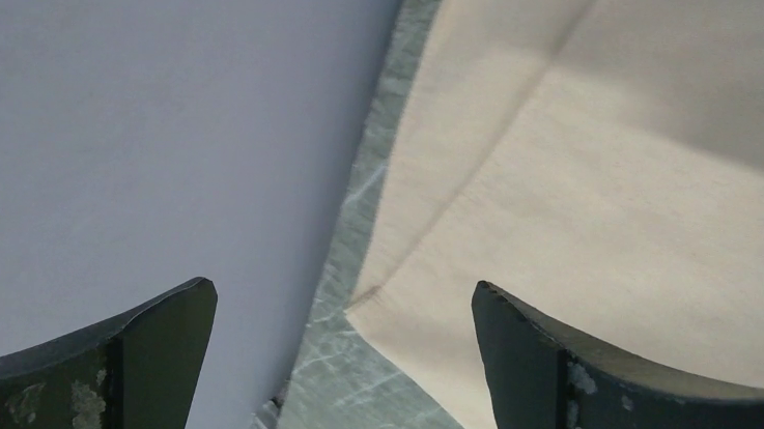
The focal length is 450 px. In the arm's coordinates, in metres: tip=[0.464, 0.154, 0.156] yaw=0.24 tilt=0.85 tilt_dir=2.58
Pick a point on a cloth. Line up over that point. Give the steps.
Cloth: at (592, 186)
Spot straight below the gripper: (506, 206)
Error right in the picture ~ 0.043 m
Error up in the picture ~ 0.018 m
Picture right, in the arm's axes = (cos(yaw), sin(yaw)) = (cos(0.24), sin(0.24)) = (0.971, 0.238)
Picture up, in the arm's axes = (-sin(yaw), cos(yaw)) = (-0.238, 0.971)
Move = error right * picture right + error up * picture up = 0.043 * (0.971, 0.238) + 0.018 * (-0.238, 0.971) = (0.037, 0.028) m
Target = tip + move = (0.464, 0.154) + (0.037, 0.028) = (0.501, 0.182) m
Length of the move = sqrt(0.037**2 + 0.028**2) = 0.046 m
Lined up already (within 0.02 m)? 0.046 >= 0.02, so no
